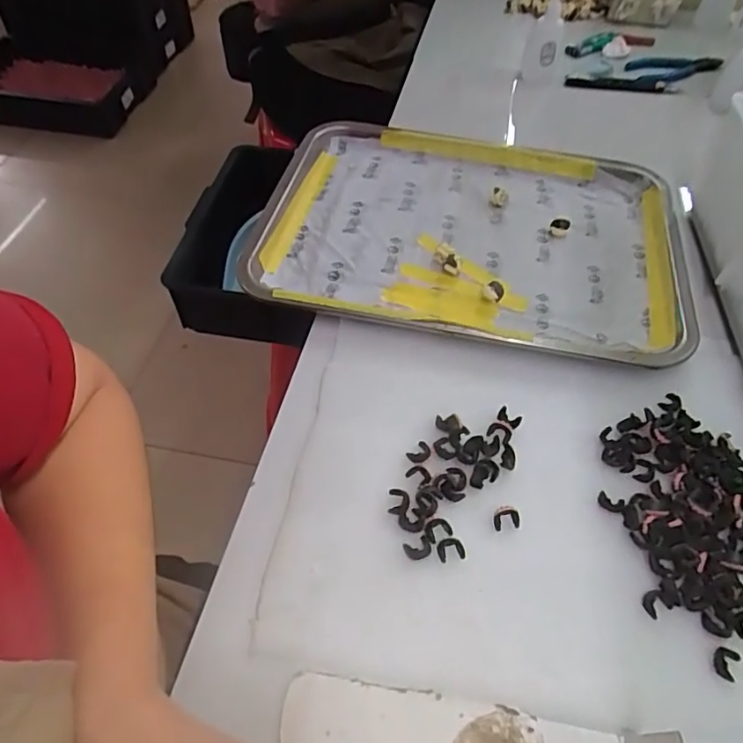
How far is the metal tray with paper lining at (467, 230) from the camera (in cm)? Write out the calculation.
Opposite edges: (241, 257), (697, 324)
Actual size ≈ 40.3 cm
Size in pixels = sqrt((697 - 241)^2 + (324 - 257)^2) = 461 px
Focal length ≈ 560 px
Distance from the camera = focal length * actual size / size in pixels = 560 * 40.3 / 461 = 49.0 cm
